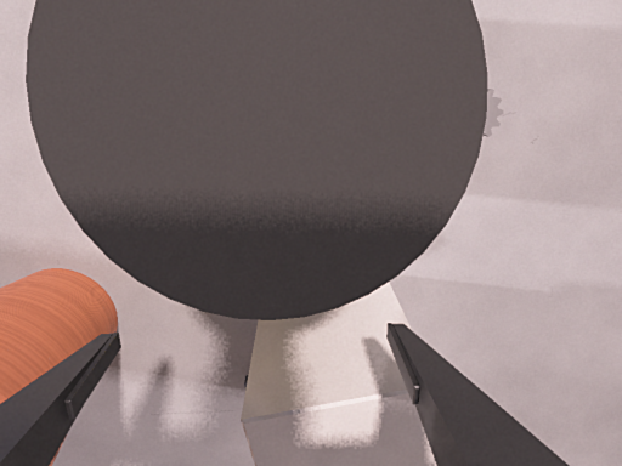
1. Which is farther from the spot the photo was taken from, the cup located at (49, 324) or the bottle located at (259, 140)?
cup
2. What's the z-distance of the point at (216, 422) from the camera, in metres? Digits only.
0.229
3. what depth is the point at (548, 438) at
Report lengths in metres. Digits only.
0.239
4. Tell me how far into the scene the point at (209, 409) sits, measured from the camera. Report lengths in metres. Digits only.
0.227
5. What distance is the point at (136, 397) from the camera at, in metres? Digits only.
0.223
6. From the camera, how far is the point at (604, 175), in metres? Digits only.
0.192
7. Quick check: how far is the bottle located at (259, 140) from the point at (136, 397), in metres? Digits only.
0.233
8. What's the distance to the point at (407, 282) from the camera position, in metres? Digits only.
0.206
